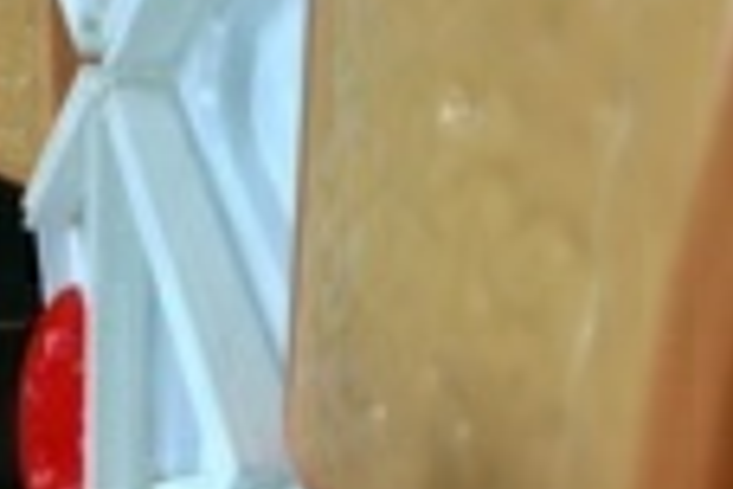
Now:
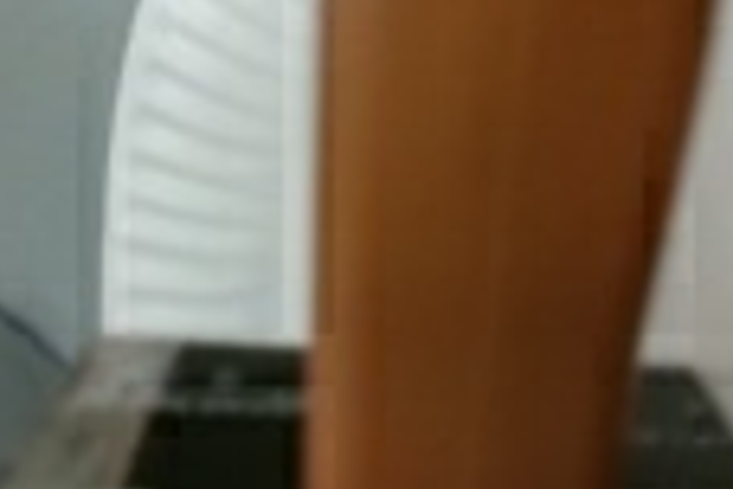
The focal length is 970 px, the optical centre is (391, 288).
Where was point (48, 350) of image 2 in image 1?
out of view
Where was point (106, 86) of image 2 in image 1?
out of view
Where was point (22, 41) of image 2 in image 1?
out of view
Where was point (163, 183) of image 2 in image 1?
out of view
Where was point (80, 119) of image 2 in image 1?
out of view
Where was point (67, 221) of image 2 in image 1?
out of view
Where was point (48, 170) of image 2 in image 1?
out of view
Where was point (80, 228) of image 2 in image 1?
out of view
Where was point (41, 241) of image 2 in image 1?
out of view
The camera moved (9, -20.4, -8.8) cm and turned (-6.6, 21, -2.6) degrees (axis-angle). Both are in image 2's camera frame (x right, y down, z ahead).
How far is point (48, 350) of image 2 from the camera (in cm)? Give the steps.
Same point in image 1: out of view, so can't triangulate
Depth: about 24.8 cm
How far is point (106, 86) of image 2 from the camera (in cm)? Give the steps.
Same point in image 1: out of view, so can't triangulate
Depth: about 23.0 cm
